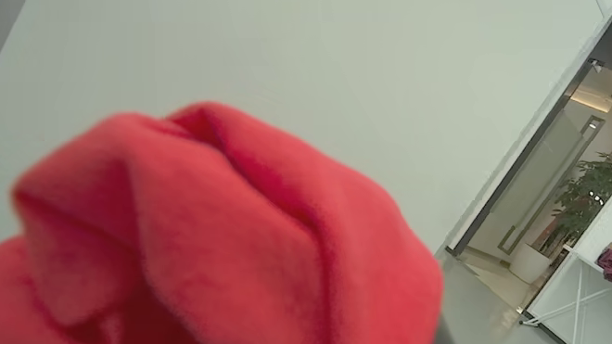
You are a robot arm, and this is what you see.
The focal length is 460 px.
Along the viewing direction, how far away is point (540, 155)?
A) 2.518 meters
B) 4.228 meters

B)

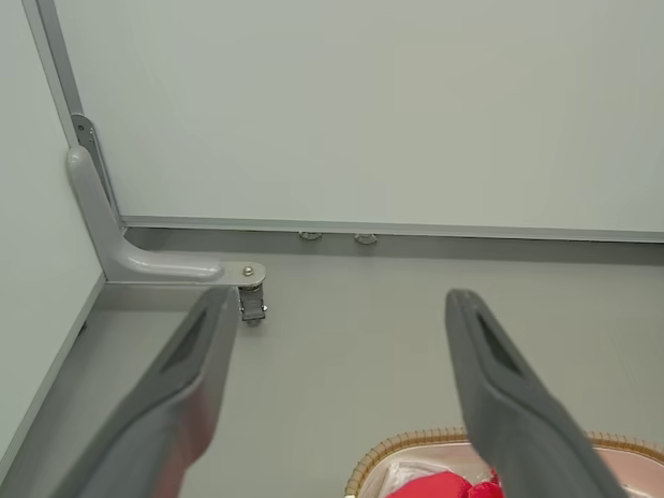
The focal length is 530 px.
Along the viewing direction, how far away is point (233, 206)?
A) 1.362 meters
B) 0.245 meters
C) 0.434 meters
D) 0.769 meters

D)

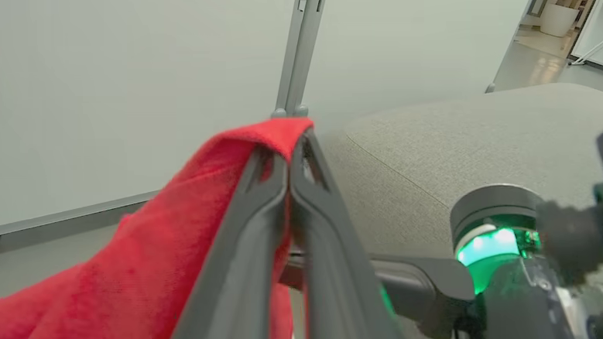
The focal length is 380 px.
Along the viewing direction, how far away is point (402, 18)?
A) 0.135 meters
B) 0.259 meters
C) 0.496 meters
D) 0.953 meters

D)

